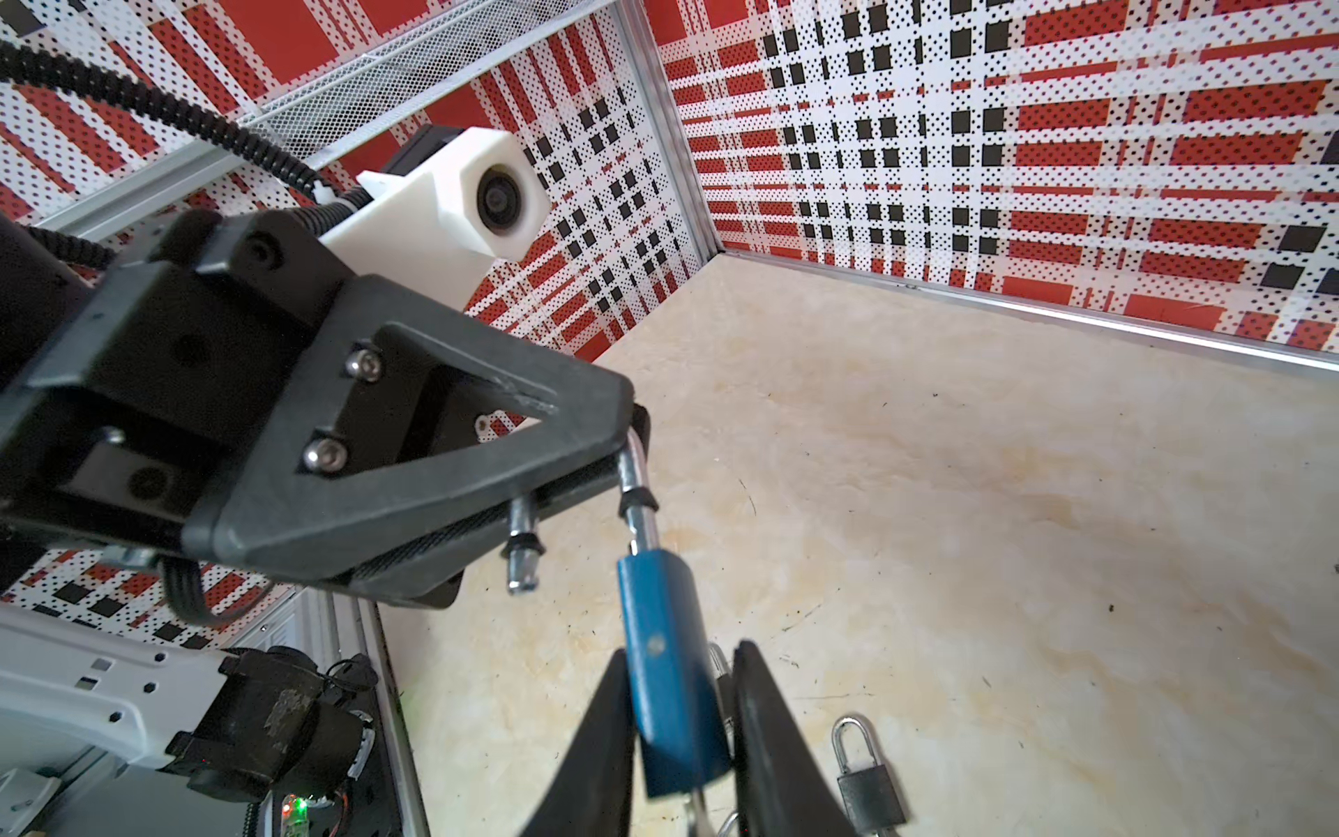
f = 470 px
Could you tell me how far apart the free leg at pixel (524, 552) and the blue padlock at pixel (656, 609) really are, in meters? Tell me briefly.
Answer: ~0.032m
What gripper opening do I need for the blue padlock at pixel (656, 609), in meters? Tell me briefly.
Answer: About 0.014m.
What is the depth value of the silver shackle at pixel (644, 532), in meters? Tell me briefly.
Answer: 0.088m or so.
